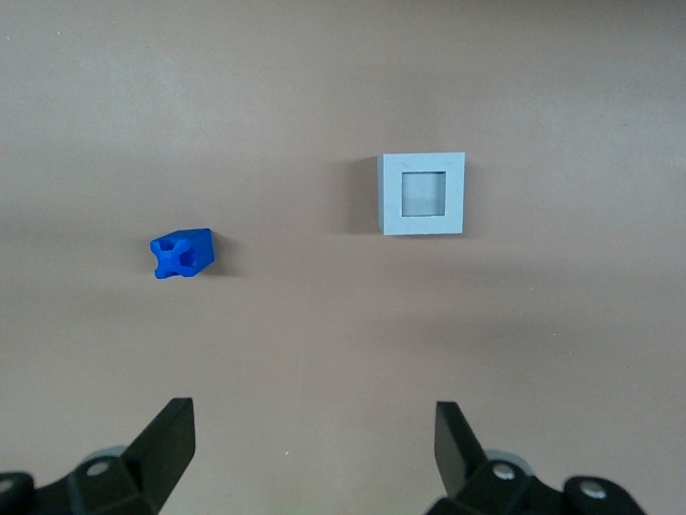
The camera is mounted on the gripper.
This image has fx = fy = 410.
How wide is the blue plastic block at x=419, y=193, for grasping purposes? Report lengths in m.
0.095m

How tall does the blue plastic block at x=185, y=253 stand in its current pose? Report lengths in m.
0.086m

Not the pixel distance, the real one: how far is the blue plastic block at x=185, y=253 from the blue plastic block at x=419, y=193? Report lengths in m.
0.277m

